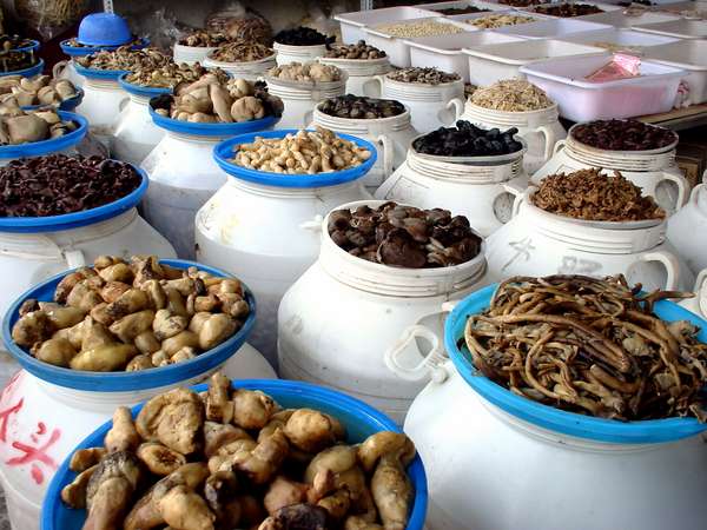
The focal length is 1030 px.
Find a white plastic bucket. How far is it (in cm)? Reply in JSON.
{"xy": [368, 323], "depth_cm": 188.5}
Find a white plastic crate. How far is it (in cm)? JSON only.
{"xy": [605, 93], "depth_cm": 307.5}
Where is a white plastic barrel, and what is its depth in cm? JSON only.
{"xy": [271, 227], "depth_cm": 221.1}
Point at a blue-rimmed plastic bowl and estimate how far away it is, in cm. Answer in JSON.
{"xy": [284, 178], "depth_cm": 217.0}
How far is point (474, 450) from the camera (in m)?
1.581
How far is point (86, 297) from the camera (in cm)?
181.8
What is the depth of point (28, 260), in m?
2.093
